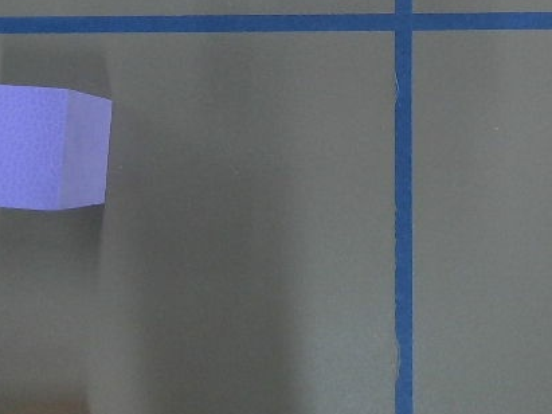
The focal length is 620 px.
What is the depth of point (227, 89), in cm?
36.5
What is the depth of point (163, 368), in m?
0.358
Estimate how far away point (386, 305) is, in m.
0.355
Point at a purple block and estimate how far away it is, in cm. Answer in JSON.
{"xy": [27, 148], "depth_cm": 30.6}
